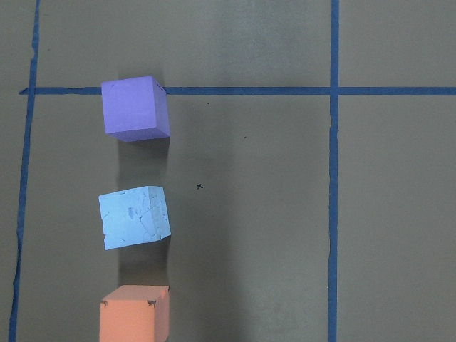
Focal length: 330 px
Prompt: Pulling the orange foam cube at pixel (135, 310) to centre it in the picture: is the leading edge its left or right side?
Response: right

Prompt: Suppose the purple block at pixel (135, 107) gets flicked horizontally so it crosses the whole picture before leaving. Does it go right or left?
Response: right

